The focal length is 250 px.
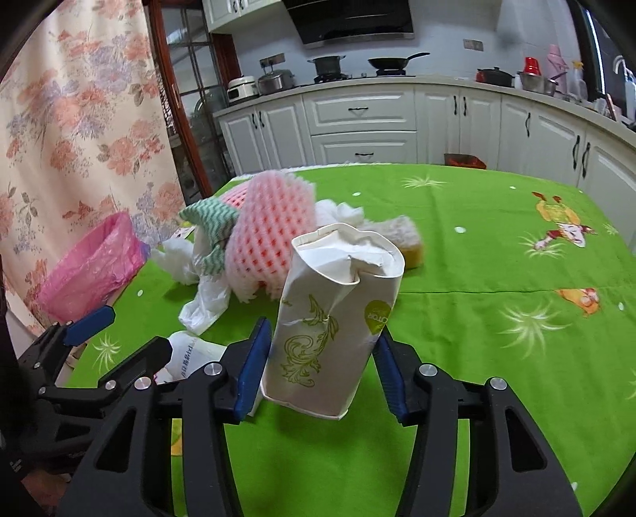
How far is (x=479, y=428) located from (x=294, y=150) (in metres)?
1.877

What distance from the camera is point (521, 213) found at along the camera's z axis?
24.8 cm

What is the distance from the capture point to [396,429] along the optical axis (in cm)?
12.0

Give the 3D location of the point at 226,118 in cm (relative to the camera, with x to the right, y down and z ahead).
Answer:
(-75.0, -116.2, 162.2)

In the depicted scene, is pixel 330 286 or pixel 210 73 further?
pixel 210 73

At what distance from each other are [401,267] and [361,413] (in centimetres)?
10.1

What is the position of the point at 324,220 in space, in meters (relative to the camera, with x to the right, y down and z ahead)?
(0.004, -0.039, 0.228)

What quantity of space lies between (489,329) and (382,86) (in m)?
1.573

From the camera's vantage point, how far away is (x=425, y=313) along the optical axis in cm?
17.8

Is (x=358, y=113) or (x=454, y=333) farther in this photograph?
(x=358, y=113)

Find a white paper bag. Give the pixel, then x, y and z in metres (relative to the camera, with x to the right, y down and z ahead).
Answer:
(338, 322), at (0.007, 0.024, 0.095)

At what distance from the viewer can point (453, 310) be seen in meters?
0.173

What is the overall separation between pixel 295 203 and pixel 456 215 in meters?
0.211

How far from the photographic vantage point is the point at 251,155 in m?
1.816

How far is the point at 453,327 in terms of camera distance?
0.532ft

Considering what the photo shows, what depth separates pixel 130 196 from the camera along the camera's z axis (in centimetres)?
51.4

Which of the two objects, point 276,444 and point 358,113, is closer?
point 276,444

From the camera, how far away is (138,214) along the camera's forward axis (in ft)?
1.797
